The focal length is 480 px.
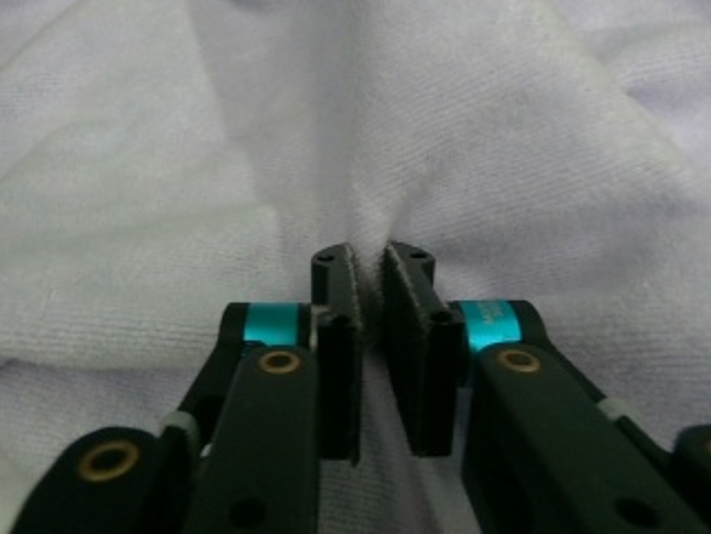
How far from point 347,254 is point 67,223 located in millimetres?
74

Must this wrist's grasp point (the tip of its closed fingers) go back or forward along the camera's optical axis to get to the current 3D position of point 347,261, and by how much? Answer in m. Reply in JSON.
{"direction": "back", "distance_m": 0.019}

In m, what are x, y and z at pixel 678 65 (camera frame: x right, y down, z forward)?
(0.089, -0.055, 0.140)

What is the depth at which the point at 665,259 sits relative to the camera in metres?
0.093

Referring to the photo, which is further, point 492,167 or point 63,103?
point 63,103

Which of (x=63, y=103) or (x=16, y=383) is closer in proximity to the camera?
(x=16, y=383)

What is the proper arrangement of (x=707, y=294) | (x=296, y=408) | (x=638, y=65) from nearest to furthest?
(x=296, y=408)
(x=707, y=294)
(x=638, y=65)

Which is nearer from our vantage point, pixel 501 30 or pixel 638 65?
pixel 501 30

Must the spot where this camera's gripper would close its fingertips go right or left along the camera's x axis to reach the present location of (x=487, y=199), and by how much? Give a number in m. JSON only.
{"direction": "right", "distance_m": 0.028}

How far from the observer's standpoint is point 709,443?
0.183ft

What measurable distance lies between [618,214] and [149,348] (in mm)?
95

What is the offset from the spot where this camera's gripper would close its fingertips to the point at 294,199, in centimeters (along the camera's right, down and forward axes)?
(-1.5, -2.4, 1.0)

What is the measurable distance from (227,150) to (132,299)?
63mm

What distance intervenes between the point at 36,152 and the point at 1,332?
0.237ft

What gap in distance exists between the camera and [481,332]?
7.8cm

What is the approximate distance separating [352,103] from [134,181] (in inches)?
2.60

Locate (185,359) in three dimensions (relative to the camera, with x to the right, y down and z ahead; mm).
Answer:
(-34, 18, 93)

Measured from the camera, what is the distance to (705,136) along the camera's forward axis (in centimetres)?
14.1

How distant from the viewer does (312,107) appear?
0.135 metres

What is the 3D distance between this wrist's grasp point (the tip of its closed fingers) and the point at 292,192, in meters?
0.032

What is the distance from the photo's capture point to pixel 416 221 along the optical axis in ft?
0.356

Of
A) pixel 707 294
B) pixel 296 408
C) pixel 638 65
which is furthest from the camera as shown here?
pixel 638 65

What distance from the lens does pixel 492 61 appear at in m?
0.106

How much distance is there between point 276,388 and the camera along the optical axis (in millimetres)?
61

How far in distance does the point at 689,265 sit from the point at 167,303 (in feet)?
0.324

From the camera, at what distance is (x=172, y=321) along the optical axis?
93 millimetres

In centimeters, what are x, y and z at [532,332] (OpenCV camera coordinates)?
(2.8, 1.0, 7.9)
